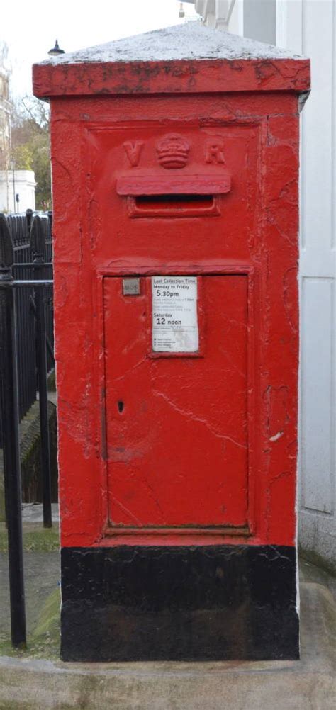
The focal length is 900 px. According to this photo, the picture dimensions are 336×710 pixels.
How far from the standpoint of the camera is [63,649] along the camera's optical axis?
9.55 feet

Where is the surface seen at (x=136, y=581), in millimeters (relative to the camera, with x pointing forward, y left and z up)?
(2873, 101, -722)

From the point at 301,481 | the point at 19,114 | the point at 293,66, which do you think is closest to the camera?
the point at 293,66

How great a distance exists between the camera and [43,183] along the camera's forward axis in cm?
6247

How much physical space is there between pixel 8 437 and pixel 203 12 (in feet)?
28.0

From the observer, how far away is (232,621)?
2877 millimetres

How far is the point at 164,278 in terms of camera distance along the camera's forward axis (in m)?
2.74

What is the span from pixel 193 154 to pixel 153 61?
0.95 feet

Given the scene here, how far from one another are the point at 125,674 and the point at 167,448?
73 cm

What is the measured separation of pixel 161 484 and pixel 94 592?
41cm

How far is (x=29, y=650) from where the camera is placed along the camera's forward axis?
3.01 metres

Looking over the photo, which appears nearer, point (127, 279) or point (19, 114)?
point (127, 279)

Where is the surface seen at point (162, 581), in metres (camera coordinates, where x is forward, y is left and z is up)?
(2.87, 0.02, -0.72)

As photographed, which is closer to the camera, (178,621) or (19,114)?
(178,621)

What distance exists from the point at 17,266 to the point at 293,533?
5.68 feet

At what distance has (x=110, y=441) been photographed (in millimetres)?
2838

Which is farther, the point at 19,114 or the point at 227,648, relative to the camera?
the point at 19,114

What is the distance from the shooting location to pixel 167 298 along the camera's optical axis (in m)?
2.76

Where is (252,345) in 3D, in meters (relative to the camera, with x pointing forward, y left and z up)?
(2.77, -0.26, 0.03)

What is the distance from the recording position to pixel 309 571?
13.6ft

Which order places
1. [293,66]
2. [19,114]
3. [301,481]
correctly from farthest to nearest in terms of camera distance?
1. [19,114]
2. [301,481]
3. [293,66]

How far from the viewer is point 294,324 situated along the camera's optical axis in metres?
2.76

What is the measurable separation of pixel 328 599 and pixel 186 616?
74 centimetres
